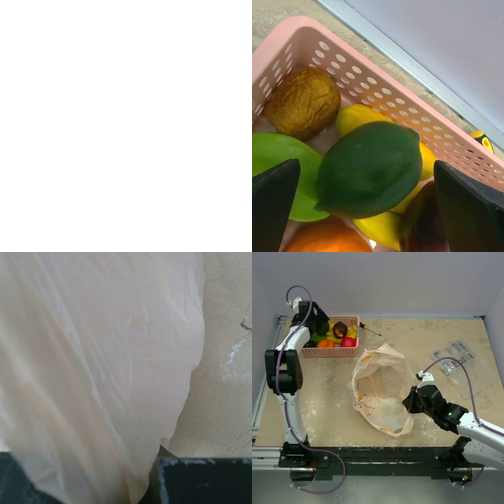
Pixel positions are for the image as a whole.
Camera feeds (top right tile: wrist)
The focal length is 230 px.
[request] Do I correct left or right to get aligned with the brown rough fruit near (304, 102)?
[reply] Left
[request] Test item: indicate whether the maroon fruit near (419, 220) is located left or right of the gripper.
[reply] Right
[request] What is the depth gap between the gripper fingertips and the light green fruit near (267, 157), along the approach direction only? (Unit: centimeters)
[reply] 1.5 cm
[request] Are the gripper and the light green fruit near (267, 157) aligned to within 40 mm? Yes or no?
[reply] No
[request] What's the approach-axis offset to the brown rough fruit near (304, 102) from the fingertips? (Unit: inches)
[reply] 2.2 in
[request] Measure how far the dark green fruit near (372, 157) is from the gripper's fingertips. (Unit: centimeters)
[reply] 0.7 cm
